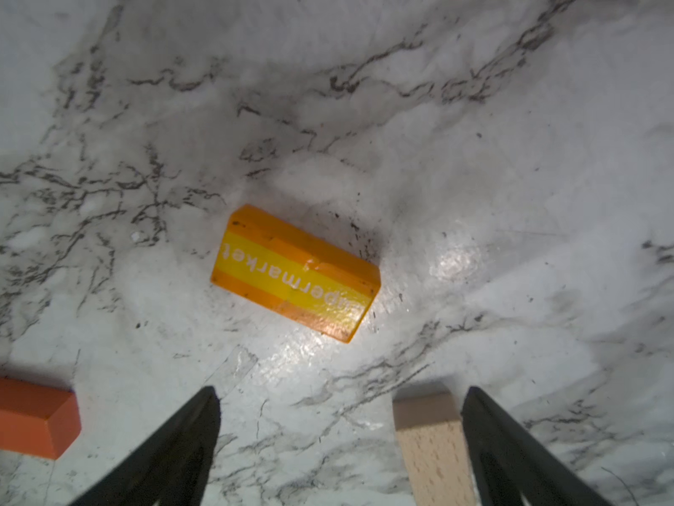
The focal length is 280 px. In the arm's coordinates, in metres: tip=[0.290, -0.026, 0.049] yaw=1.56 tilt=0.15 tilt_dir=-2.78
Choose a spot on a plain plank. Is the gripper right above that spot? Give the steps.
Plain plank: at (431, 447)
Going straight down, the gripper lands at: (344, 337)
Gap right in the image ~ 0.040 m
Gap up in the image ~ -0.045 m
Image right, in the arm's axes = (cos(yaw), sin(yaw)) = (cos(1.56), sin(1.56)) = (0.011, 1.000)
Image up, in the arm's axes = (-sin(yaw), cos(yaw)) = (-1.000, 0.011)
Move = gap right * image right + gap up * image up = 0.040 * (0.011, 1.000) + (-0.045) * (-1.000, 0.011) = (0.045, 0.040) m
Goal = tip + move = (0.290, -0.026) + (0.045, 0.040) = (0.335, 0.014) m
Length of the move = sqrt(0.045**2 + 0.040**2) = 0.060 m
Lined up (within 0.02 m)? 0.060 >= 0.02, so no
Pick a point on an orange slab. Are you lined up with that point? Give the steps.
Orange slab: at (11, 411)
Going straight down, the gripper lands at: (344, 337)
Gap right in the image ~ -0.157 m
Gap up in the image ~ -0.036 m
Image right, in the arm's axes = (cos(yaw), sin(yaw)) = (cos(1.56), sin(1.56)) = (0.011, 1.000)
Image up, in the arm's axes = (-sin(yaw), cos(yaw)) = (-1.000, 0.011)
Move = gap right * image right + gap up * image up = -0.157 * (0.011, 1.000) + (-0.036) * (-1.000, 0.011) = (0.034, -0.157) m
Goal = tip + move = (0.290, -0.026) + (0.034, -0.157) = (0.324, -0.183) m
Length of the move = sqrt(0.034**2 + (-0.157)**2) = 0.161 m
Lined up (within 0.02 m)? 0.161 >= 0.02, so no
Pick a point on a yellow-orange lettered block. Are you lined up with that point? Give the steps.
Yellow-orange lettered block: at (295, 271)
Going straight down, the gripper lands at: (344, 337)
Gap right in the image ~ -0.016 m
Gap up in the image ~ 0.037 m
Image right, in the arm's axes = (cos(yaw), sin(yaw)) = (cos(1.56), sin(1.56)) = (0.011, 1.000)
Image up, in the arm's axes = (-sin(yaw), cos(yaw)) = (-1.000, 0.011)
Move = gap right * image right + gap up * image up = -0.016 * (0.011, 1.000) + 0.037 * (-1.000, 0.011) = (-0.037, -0.016) m
Goal = tip + move = (0.290, -0.026) + (-0.037, -0.016) = (0.253, -0.042) m
Length of the move = sqrt((-0.037)**2 + (-0.016)**2) = 0.040 m
Lined up (within 0.02 m)? 0.040 >= 0.02, so no
